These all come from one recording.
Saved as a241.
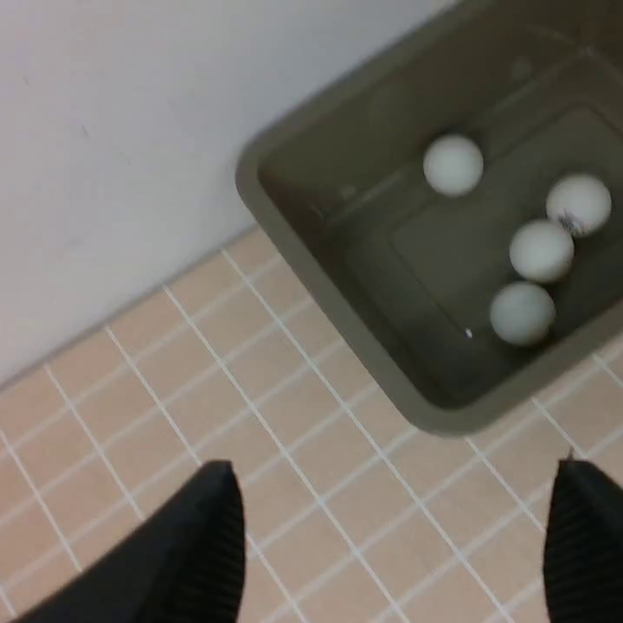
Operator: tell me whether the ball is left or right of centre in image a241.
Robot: right
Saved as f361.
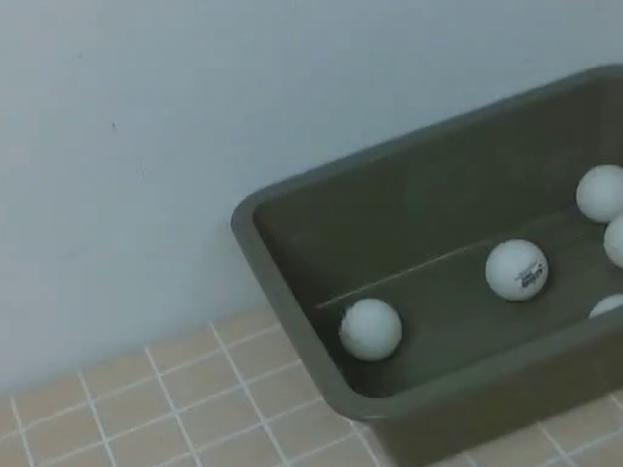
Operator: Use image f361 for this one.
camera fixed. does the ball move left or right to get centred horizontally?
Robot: left
